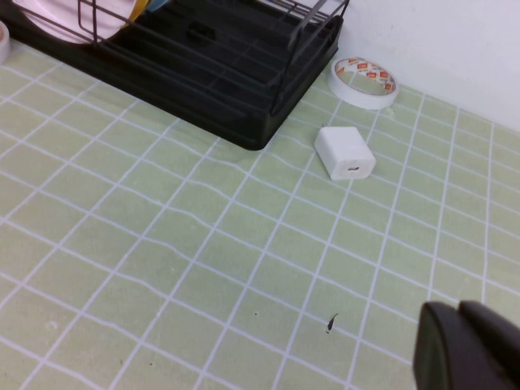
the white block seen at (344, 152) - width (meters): 0.048
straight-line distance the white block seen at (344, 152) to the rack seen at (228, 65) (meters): 0.189
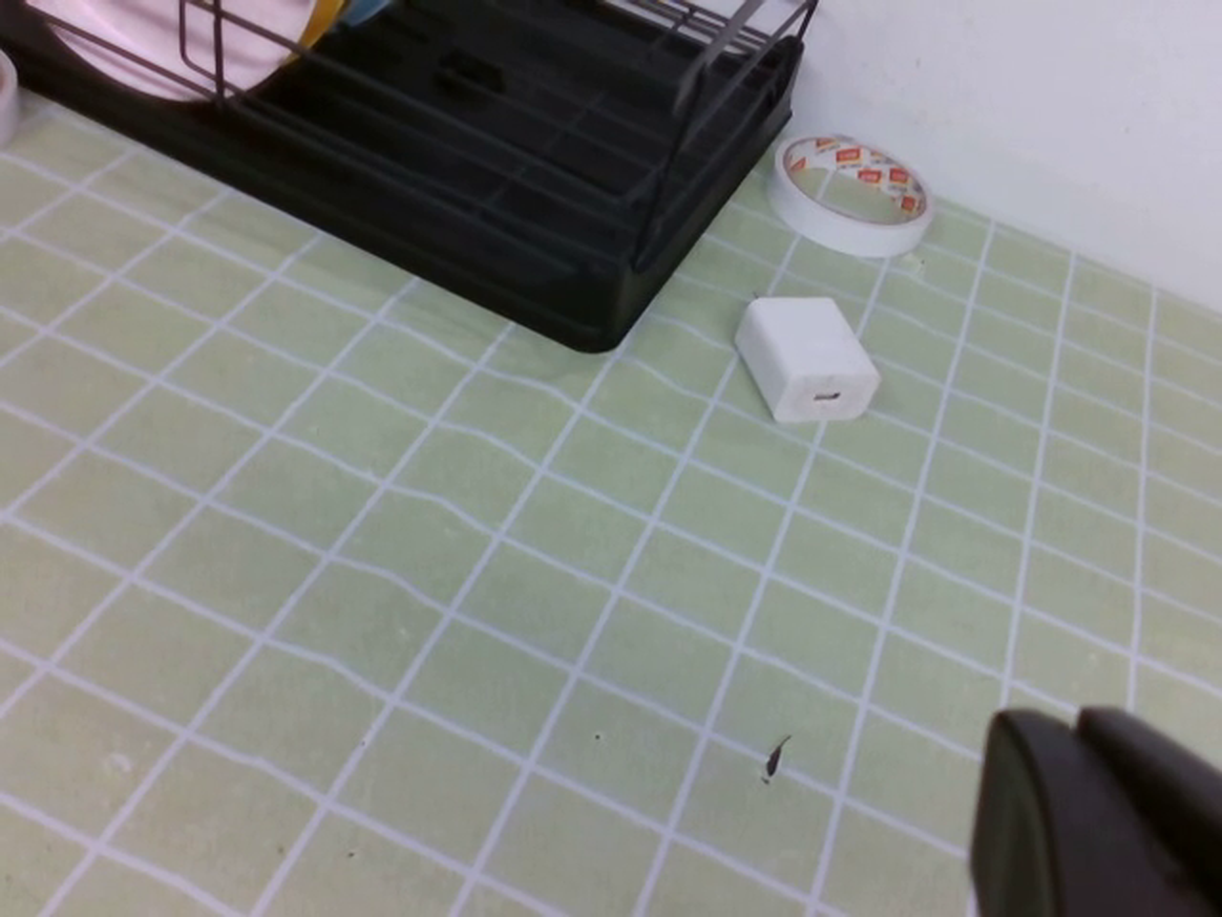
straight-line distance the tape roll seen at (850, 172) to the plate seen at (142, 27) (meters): 0.378
